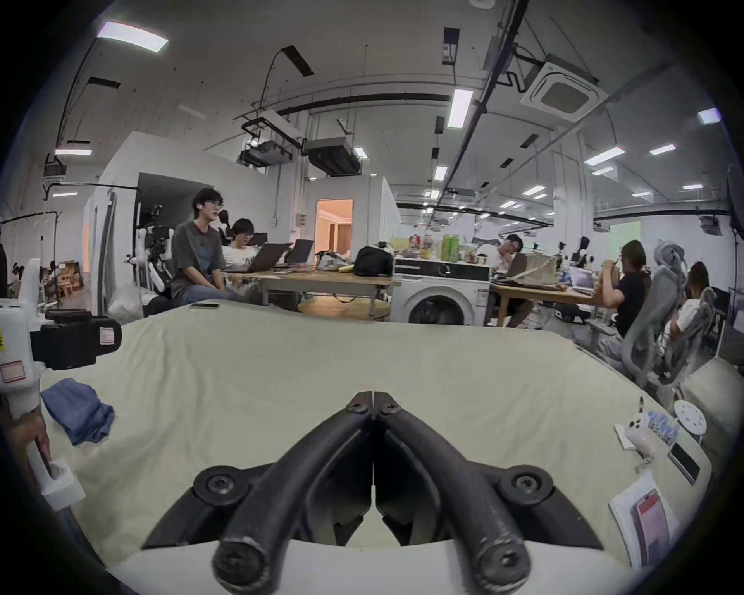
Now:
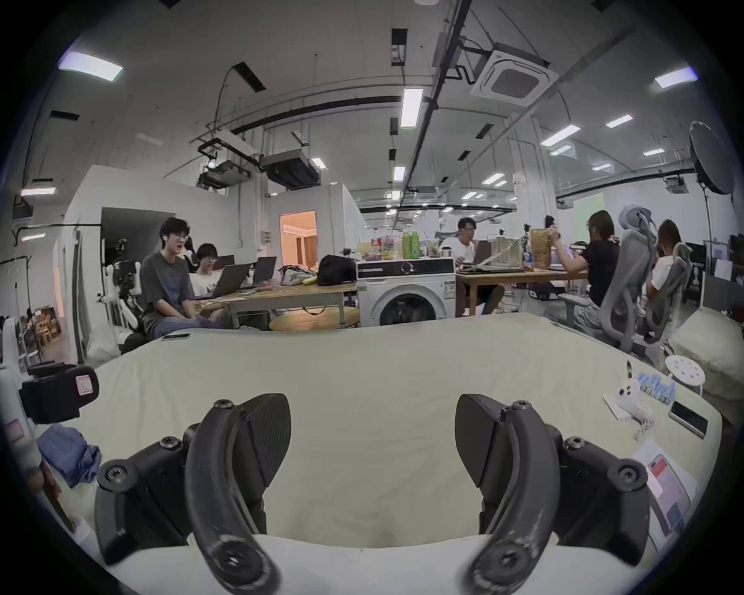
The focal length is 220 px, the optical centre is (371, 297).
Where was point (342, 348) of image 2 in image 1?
[372, 340]
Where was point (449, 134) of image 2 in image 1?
[494, 139]
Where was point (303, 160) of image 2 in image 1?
[346, 148]
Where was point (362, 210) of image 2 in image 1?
[398, 205]
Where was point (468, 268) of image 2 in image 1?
[503, 279]
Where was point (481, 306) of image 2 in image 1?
[508, 318]
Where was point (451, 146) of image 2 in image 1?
[495, 152]
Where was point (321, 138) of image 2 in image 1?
[365, 129]
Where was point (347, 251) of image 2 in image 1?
[382, 244]
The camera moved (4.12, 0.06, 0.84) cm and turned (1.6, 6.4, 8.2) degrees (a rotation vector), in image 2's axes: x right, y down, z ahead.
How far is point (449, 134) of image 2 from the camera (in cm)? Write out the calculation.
In image 1: (494, 139)
Lens distortion: too large to triangulate
Depth by eye ≈ 585.1 cm
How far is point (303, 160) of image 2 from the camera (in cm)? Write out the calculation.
In image 1: (346, 148)
Lens distortion: too large to triangulate
Depth by eye ≈ 445.7 cm
